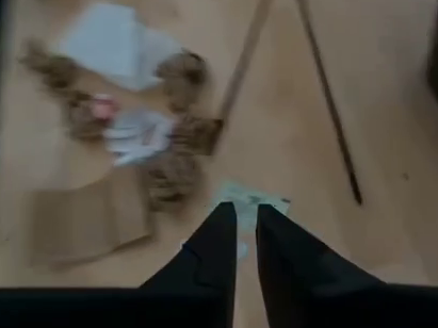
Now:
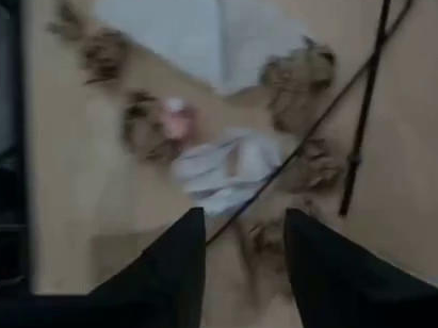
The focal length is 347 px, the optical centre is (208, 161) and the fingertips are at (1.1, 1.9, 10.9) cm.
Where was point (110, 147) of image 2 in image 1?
[57, 134]
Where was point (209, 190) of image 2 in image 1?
[123, 152]
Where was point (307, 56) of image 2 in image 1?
[182, 56]
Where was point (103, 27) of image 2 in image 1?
[60, 58]
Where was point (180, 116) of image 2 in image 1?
[104, 103]
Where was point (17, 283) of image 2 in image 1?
out of view
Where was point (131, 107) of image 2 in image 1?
[73, 102]
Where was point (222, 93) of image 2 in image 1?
[134, 88]
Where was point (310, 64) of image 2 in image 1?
[183, 59]
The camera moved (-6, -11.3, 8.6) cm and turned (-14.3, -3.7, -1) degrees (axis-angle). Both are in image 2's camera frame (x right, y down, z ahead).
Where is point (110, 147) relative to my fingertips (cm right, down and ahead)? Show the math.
In image 1: (57, 134)
Lens distortion: small
Without the rotation = (57, 134) rotated by (14.3, 3.7, 1) degrees = (77, 43)
Disparity in y = 43 - 147 = -104 px
Pixels from centre = 43 - 161 = -118 px
Depth = (focal length * move down - pixels from centre * move ahead) / disparity = (347 * (-11.3) - (-118) * 8.6) / (-104) = (-3921.1 - (-1014.8)) / (-104) = -2906.3 / (-104) = 27.9 cm
Right of the camera = (x - centre x) * depth / focal length = (110 - 208) * 27.9 / 347 = -7.9 cm
Down from the camera = (y - centre y) * depth / focal length = (147 - 161) * 27.9 / 347 = -1.1 cm
From the fingertips = (right, down, depth) - fingertips = (-7.9, -1.1, 27.9) - (1.1, 1.9, 10.9) = (-9.0, -3.0, 17.0) cm
Between the fingers? no
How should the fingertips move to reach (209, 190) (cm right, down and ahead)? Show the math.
In image 1: (123, 152)
Lens distortion: small
Without the rotation = (123, 152) rotated by (14.3, 3.7, 1) degrees = (145, 62)
Disparity in y = 62 - 190 = -128 px
Pixels from centre = 62 - 161 = -99 px
Depth = (focal length * move down - pixels from centre * move ahead) / disparity = (347 * (-11.3) - (-99) * 8.6) / (-128) = (-3921.1 - (-851.4)) / (-128) = -3069.7 / (-128) = 24.0 cm
Right of the camera = (x - centre x) * depth / focal length = (209 - 208) * 24.0 / 347 = 0.1 cm
Down from the camera = (y - centre y) * depth / focal length = (190 - 161) * 24.0 / 347 = 2.0 cm
From the fingertips = (right, down, depth) - fingertips = (0.1, 2.0, 24.0) - (1.1, 1.9, 10.9) = (-1.0, 0.1, 13.1) cm
Between the fingers? no
